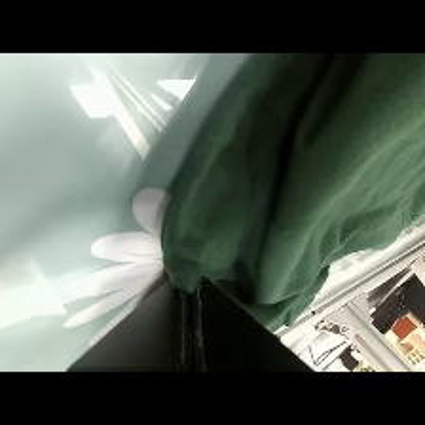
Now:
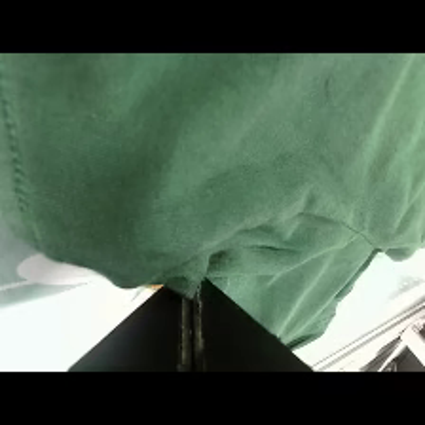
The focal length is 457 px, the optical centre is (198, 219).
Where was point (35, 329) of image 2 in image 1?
[71, 329]
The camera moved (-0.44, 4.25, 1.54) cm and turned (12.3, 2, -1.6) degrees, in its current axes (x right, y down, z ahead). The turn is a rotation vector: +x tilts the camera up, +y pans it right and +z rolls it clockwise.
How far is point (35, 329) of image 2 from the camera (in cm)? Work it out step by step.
In image 1: (71, 329)
Lens distortion: small
With the camera's turn undone = (71, 329) rotated by (-12.3, -2, 1.6) degrees = (38, 438)
Shift in y = 438 - 329 = 109 px
Pixels from centre = 438 - 219 = 219 px
Depth = (focal length · move down - pixels from centre · move ahead) / shift = (457 · 4.25 - 219 · 1.54) / 109 = (1942.25 - 337.26) / 109 = 1604.99 / 109 = 14.7 cm
